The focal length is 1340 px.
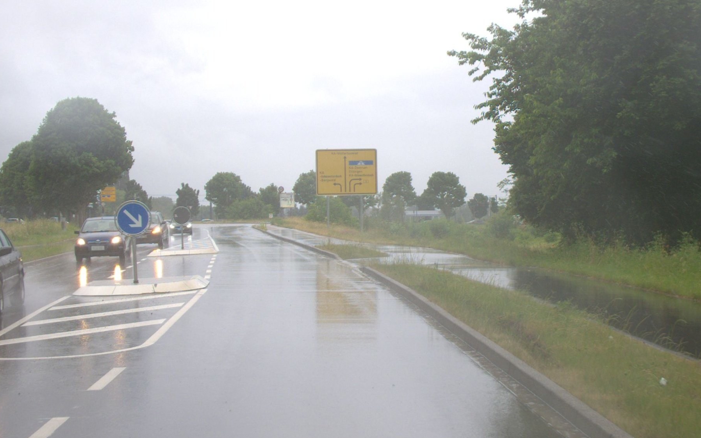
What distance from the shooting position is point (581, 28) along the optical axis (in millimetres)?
33481

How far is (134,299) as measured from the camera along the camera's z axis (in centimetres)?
2269

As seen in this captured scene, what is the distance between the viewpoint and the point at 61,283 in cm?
2449

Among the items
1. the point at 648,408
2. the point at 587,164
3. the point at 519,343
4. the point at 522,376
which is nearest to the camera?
the point at 648,408

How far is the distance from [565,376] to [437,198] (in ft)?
222

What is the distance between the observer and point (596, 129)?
33.4 metres

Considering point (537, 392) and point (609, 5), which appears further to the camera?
point (609, 5)

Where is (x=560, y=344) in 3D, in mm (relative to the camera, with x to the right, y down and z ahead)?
(2051, 1210, 13026)

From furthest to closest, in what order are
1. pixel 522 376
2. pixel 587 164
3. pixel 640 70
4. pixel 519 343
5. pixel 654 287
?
pixel 587 164 → pixel 640 70 → pixel 654 287 → pixel 519 343 → pixel 522 376

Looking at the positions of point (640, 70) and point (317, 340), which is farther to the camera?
point (317, 340)

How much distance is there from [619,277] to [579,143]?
32.5ft

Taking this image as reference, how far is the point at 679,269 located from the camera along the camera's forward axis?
25.2 m

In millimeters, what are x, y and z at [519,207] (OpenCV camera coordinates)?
(7970, -528, 62854)

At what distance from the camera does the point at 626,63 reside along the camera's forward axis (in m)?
32.6

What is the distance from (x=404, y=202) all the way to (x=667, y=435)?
70.8 metres

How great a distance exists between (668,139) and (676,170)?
2578mm

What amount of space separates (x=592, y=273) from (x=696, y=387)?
17801mm

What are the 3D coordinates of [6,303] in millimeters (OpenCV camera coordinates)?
(-5200, 1274, 20220)

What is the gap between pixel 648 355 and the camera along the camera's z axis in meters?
12.4

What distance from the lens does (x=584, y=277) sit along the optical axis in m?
29.0

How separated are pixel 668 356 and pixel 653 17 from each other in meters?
21.0

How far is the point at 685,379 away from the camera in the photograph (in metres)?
10.7

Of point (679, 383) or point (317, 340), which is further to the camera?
point (317, 340)
